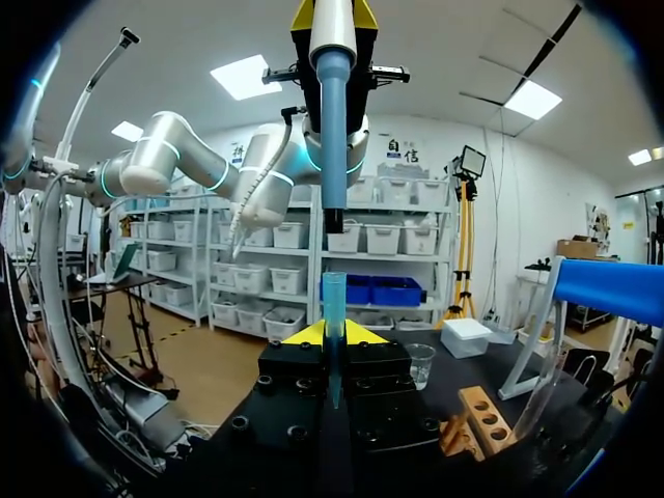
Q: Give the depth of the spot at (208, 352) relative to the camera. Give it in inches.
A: 60.6 in.
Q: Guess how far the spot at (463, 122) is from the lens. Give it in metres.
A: 2.167 m.
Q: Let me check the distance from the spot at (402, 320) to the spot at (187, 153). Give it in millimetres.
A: 2200 mm.
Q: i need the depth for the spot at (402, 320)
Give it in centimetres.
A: 206.6 cm.
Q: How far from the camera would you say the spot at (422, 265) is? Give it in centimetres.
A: 222.8 cm.
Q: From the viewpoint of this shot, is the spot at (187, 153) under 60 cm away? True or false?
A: True.
